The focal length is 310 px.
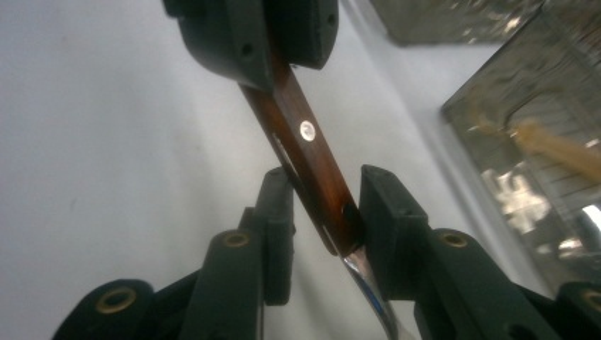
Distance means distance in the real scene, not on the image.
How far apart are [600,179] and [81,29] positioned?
292 millimetres

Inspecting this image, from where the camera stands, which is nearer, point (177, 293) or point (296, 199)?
point (177, 293)

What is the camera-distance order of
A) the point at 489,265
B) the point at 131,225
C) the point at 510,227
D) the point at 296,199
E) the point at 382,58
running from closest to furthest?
the point at 489,265, the point at 131,225, the point at 296,199, the point at 510,227, the point at 382,58

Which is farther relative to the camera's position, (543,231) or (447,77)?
(447,77)

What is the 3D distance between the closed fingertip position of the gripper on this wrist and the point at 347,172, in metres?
0.056

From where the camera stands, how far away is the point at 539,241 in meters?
0.160

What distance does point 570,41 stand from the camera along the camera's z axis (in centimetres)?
13.2

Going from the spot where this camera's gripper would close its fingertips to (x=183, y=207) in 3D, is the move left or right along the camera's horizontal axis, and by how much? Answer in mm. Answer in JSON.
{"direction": "left", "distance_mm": 59}

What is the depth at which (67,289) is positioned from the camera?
109 millimetres

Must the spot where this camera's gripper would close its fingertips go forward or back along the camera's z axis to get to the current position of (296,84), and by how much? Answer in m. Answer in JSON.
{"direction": "back", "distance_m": 0.028}

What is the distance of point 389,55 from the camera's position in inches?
8.62

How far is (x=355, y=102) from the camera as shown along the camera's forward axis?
189 millimetres

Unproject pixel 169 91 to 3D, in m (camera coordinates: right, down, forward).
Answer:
(-0.067, -0.041, 0.158)

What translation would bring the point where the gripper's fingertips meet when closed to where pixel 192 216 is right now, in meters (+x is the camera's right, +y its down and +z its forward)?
(-0.055, 0.013, 0.020)

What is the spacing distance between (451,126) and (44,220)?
21.7cm

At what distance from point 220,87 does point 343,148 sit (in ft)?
0.247

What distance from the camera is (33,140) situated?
0.129 metres

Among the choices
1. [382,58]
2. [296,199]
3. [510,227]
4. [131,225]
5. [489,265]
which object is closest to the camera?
[489,265]

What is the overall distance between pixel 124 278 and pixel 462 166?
0.612 ft

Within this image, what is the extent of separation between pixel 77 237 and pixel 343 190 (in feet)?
0.347

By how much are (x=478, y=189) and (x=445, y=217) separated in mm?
34

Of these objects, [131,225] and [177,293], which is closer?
[177,293]

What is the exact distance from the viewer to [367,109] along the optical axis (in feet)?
0.622

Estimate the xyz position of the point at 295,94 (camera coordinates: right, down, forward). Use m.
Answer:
(-0.001, -0.021, 0.083)

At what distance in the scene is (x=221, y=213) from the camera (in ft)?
0.449

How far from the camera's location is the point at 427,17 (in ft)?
0.683

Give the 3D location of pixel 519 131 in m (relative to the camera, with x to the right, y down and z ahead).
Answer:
(0.114, -0.021, 0.159)
